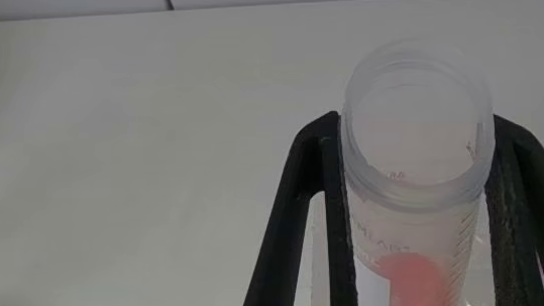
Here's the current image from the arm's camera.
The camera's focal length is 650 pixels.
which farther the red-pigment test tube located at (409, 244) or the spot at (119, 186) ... The spot at (119, 186)
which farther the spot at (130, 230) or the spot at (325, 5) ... The spot at (325, 5)
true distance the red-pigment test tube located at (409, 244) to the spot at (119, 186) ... 231 mm
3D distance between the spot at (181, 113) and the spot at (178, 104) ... 7 mm
